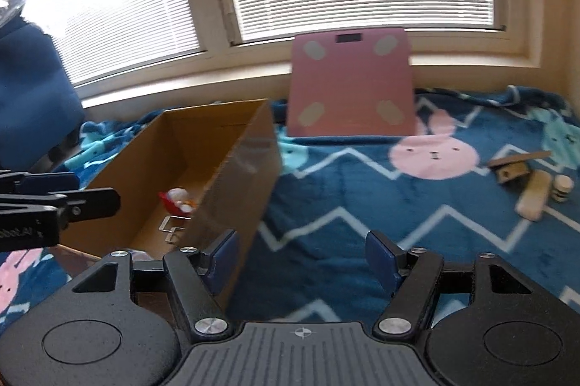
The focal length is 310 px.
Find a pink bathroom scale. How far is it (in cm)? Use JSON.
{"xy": [349, 84], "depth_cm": 62.5}
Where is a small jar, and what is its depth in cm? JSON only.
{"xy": [562, 187], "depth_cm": 33.9}
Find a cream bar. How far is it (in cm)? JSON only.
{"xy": [534, 198], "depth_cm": 35.8}
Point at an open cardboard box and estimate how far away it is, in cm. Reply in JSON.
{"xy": [236, 173], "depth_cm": 37.3}
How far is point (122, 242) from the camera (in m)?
0.423
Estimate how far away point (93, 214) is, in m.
0.157
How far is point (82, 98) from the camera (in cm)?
97.3
